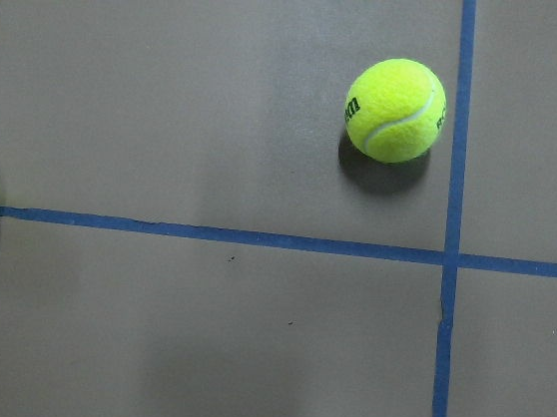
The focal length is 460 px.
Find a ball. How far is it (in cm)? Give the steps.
Position in the image: (394, 104)
Opposite edges: (395, 59), (395, 162)
Size in the image = 162 - 59 = 103 px
Physical size ~ 6.6 cm
Distance from the camera = focal length * physical size / size in the image = 460 * 6.6 / 103 = 29.5 cm
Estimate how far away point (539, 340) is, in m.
0.322
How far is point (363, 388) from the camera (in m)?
0.330
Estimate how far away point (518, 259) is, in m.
0.329
